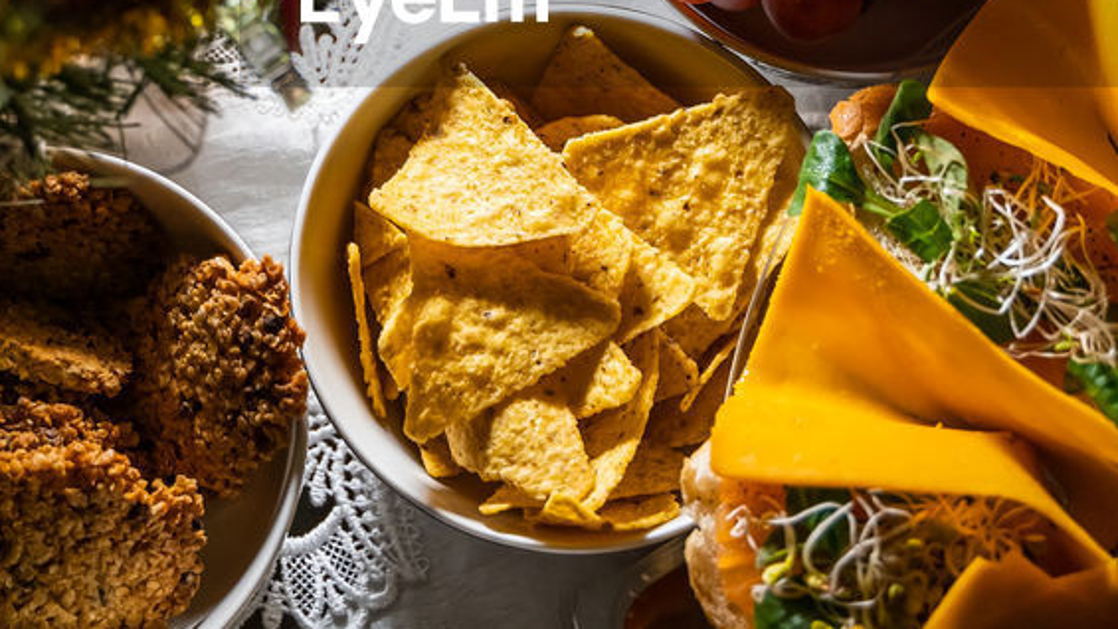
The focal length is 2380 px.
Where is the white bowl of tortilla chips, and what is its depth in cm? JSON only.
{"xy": [545, 268], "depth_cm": 53.9}
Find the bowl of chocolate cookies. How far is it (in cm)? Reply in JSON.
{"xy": [32, 449], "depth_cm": 51.1}
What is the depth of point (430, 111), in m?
0.544
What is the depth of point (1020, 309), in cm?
45.9
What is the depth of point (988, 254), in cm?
46.3
